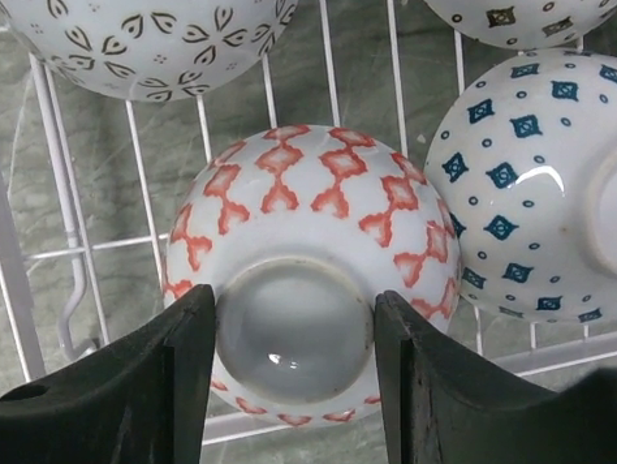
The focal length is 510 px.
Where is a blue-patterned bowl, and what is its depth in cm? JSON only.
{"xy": [543, 177], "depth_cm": 17.2}
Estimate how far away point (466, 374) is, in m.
0.084
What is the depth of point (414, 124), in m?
0.256
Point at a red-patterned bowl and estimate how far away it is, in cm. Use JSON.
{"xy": [309, 210], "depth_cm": 15.6}
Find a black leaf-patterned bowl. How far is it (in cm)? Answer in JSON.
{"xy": [139, 8], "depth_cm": 14.8}
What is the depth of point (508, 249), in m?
0.183
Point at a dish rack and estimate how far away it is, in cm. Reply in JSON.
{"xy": [59, 177], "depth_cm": 20.8}
